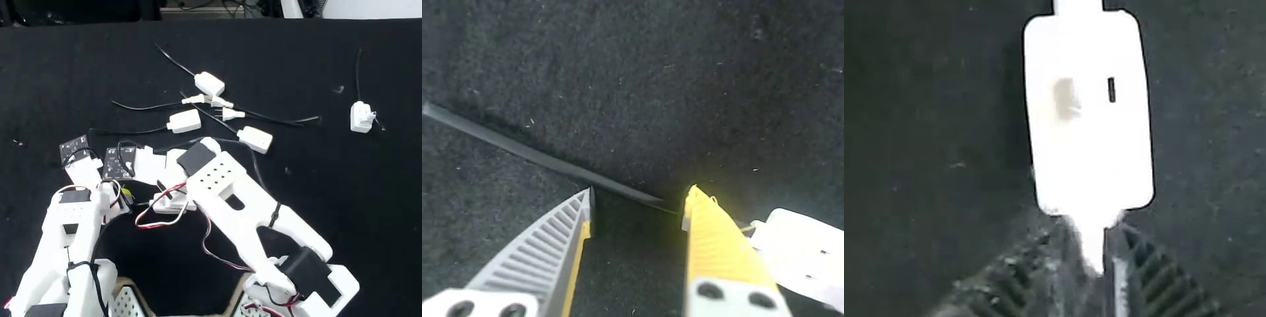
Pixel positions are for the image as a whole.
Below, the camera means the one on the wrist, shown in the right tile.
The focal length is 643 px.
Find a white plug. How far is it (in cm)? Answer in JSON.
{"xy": [1087, 120], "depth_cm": 14.5}
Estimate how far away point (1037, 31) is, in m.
0.152
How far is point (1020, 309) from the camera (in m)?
0.105
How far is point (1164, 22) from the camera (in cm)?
17.1
